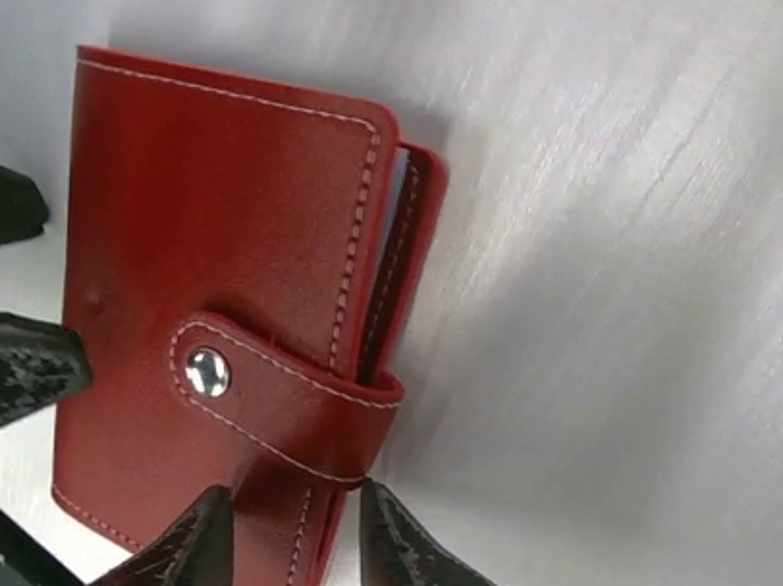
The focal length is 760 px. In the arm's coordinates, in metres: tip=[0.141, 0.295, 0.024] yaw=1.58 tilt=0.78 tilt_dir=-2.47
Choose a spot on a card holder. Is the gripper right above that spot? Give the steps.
Card holder: at (253, 216)
Where the gripper would land: (297, 500)
Error right in the image ~ -0.008 m
Error up in the image ~ 0.054 m
Image right, in the arm's axes = (cos(yaw), sin(yaw)) = (cos(1.58), sin(1.58)) = (-0.009, 1.000)
Image up, in the arm's axes = (-sin(yaw), cos(yaw)) = (-1.000, -0.009)
Move = error right * image right + error up * image up = -0.008 * (-0.009, 1.000) + 0.054 * (-1.000, -0.009) = (-0.054, -0.008) m
Goal = tip + move = (0.141, 0.295) + (-0.054, -0.008) = (0.087, 0.287) m
Distance to move = sqrt((-0.054)**2 + (-0.008)**2) = 0.055 m
Lined up (within 0.02 m)? 0.055 >= 0.02, so no
